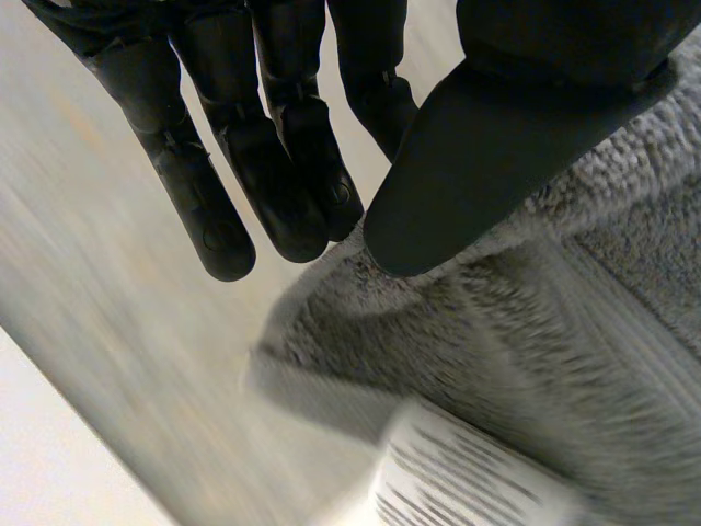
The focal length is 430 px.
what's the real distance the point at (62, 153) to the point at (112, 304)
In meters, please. 0.193
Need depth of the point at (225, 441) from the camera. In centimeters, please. 55.2
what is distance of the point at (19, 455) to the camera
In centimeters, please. 47.6
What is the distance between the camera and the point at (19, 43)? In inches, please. 20.0
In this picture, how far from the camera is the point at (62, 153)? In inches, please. 20.5
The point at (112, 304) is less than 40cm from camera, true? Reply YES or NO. NO.
